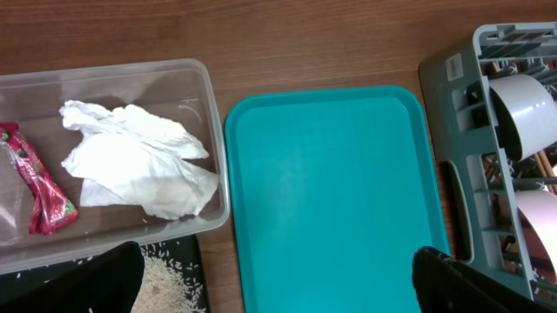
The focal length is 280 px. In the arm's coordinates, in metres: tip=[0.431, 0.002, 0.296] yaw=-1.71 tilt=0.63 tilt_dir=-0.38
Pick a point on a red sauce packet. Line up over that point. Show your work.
Red sauce packet: pixel (55, 211)
Spot straight below the gripper: (242, 214)
Error right in the image ≈ -0.221 m
Error up in the image ≈ 0.003 m
Image right, in the arm's axes = (cos(yaw), sin(yaw)) = (cos(-1.71), sin(-1.71)) = (-0.139, -0.990)
Image up, in the arm's axes = (-sin(yaw), cos(yaw)) = (0.990, -0.139)
Move = error right · image right + error up · image up = -0.221 · (-0.139, -0.990) + 0.003 · (0.990, -0.139) = (0.034, 0.218) m
Goal = tip + move = (0.431, 0.002) + (0.034, 0.218) = (0.465, 0.220) m
Distance to move = √(0.034² + 0.218²) = 0.221 m
Lined up before the move (within 0.02 m)? 0.221 ≥ 0.02, so no
